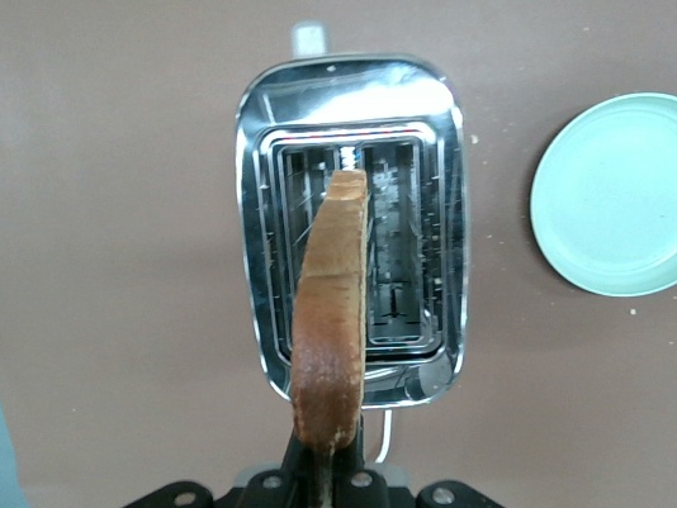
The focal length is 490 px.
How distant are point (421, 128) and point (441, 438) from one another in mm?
391

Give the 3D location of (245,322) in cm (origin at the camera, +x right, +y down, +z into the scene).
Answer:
(-10.2, 7.5, 54.5)

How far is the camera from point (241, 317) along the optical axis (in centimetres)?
54.4

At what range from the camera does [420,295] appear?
33.8cm

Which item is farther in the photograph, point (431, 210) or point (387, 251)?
point (387, 251)

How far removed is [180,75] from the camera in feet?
1.611

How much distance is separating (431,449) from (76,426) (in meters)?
0.420

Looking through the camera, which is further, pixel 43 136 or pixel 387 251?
pixel 43 136

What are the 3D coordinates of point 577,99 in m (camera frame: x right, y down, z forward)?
(0.234, -0.151, 0.469)

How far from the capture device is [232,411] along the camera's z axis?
57.1 centimetres

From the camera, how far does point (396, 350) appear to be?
0.347 m

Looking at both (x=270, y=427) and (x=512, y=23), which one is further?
(x=270, y=427)

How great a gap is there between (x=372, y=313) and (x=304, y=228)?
8.0 centimetres

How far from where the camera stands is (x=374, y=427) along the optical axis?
562mm

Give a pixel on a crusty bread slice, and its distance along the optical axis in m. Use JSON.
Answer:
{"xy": [336, 314], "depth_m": 0.133}

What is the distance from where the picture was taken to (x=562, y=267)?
0.487 metres

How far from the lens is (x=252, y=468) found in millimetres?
586

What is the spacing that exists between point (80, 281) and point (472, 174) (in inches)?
17.18
